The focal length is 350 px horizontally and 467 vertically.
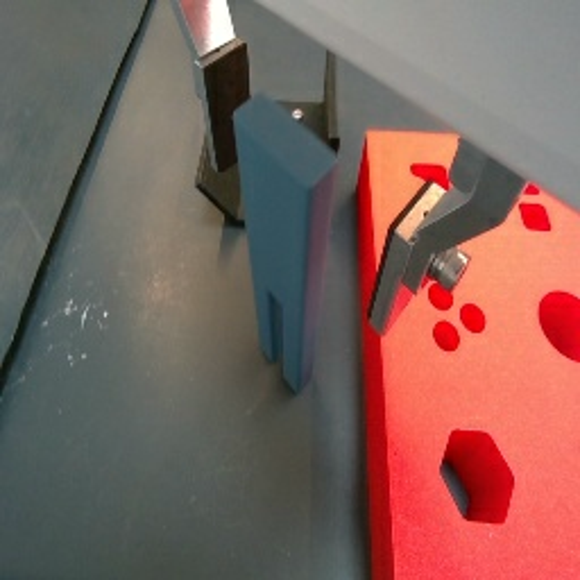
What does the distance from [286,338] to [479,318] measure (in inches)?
4.60

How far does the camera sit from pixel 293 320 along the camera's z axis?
0.588 feet

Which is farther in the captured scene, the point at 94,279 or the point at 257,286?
the point at 94,279

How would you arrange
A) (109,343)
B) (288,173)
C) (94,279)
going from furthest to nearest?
(94,279), (109,343), (288,173)

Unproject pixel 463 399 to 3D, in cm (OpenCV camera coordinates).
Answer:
(9.6, 4.4, 18.8)

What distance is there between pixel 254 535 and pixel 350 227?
0.619 feet

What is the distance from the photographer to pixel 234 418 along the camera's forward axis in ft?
0.77

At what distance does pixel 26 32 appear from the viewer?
0.31 meters

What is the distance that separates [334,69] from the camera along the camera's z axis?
0.952 ft

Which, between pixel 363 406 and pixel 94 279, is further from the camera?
pixel 94 279

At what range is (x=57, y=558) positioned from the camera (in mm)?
203

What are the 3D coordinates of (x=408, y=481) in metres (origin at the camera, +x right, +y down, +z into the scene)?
(0.061, 0.070, 0.172)

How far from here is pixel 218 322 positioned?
263mm

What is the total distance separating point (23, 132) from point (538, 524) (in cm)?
39.6

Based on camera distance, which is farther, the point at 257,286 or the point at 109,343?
the point at 109,343

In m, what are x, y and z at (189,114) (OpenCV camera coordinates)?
(-0.096, -0.134, 0.357)

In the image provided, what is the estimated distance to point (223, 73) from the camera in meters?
0.15

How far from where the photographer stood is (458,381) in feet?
0.63

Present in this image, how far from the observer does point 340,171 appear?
1.067ft

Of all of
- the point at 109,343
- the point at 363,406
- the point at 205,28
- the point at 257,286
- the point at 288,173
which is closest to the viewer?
the point at 288,173

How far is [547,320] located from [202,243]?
253mm

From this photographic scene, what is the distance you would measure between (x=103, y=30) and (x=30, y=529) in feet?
1.16

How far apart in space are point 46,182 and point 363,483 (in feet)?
0.98
